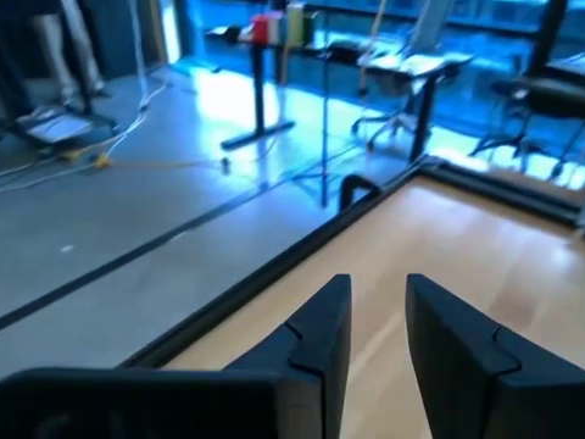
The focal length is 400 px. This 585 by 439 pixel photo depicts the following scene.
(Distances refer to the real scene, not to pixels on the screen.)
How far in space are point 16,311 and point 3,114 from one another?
205.0cm

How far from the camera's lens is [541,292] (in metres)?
0.49

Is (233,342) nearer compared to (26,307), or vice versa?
(233,342)

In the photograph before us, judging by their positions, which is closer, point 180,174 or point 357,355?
point 357,355

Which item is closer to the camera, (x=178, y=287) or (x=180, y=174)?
(x=178, y=287)

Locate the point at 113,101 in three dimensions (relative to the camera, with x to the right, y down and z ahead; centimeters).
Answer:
(-153.8, -102.1, 357.7)

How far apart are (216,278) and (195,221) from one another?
0.47 metres

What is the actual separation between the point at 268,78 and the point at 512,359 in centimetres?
388.2

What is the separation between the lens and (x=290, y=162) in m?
2.69

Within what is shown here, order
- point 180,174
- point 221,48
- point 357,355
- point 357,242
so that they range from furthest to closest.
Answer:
point 221,48, point 180,174, point 357,242, point 357,355

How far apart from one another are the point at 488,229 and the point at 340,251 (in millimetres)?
256

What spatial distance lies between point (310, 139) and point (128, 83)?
6.997 ft

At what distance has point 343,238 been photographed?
1.942 ft

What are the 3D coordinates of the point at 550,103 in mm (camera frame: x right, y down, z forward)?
(623, -283, 896)

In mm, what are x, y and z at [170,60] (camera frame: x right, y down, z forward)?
(-1275, -1672, 4285)

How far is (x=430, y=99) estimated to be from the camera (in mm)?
2234

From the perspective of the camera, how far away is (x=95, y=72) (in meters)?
3.41

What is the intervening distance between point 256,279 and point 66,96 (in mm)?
3445

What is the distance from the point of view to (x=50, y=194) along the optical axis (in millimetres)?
2306

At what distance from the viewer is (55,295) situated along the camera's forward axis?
164.6 cm

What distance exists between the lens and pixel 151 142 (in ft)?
9.59

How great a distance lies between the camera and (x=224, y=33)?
93.22 inches

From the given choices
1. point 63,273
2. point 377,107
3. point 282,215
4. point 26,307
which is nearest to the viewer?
point 26,307
